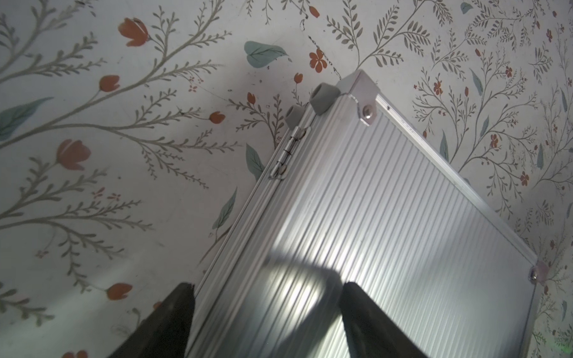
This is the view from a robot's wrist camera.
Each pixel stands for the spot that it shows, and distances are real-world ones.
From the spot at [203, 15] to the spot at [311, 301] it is 6.8 in.
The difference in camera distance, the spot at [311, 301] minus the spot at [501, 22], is -7.7 in.
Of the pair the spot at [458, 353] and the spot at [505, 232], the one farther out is the spot at [505, 232].
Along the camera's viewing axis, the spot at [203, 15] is 5.4 in out.
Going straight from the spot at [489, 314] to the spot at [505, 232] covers 2.0 in.
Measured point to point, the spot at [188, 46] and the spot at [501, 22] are 15.0 in apart.
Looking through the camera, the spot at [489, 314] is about 5.6 in away.
